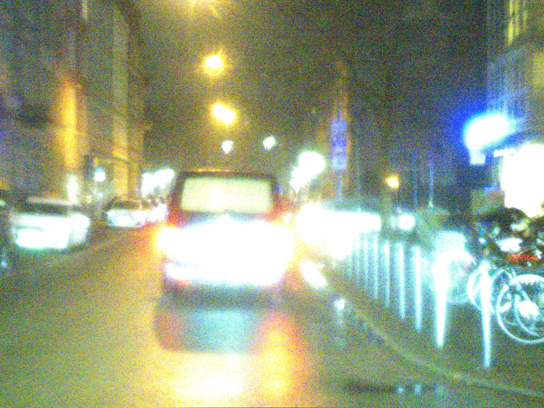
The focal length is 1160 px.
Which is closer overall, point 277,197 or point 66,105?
point 277,197

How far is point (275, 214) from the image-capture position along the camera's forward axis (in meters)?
16.4

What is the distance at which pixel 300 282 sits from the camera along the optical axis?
53.6 feet

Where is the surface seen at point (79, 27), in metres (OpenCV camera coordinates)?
(-10.57, -9.66, 63.86)

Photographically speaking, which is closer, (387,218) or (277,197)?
(277,197)

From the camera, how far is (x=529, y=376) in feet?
32.3

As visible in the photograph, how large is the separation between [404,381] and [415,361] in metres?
1.17

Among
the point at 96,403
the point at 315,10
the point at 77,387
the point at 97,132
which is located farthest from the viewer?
the point at 97,132

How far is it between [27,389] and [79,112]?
56876 mm

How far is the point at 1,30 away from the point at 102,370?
117 feet

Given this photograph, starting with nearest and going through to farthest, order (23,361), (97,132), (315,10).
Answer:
1. (23,361)
2. (315,10)
3. (97,132)

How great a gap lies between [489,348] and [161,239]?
6.03 m

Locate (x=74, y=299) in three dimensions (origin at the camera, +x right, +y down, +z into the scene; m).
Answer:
(-2.91, 1.40, 17.17)

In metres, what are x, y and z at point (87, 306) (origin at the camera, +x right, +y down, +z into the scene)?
(-2.56, 1.42, 16.16)

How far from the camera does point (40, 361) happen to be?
424 inches

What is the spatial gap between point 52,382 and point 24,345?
2.83 m

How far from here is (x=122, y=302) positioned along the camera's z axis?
1683 centimetres

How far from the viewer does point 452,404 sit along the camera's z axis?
872 centimetres

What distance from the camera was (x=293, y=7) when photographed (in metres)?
32.6

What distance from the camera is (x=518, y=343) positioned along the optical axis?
12.0 metres

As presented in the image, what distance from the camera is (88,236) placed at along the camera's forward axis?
111 feet

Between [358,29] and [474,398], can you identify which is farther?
[358,29]

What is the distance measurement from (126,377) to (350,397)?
193cm
